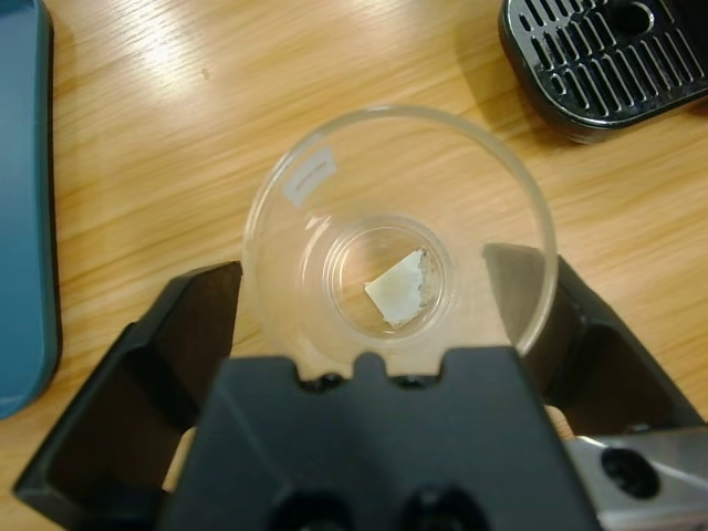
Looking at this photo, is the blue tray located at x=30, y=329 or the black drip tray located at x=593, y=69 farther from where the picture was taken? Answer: The blue tray sits farther back.
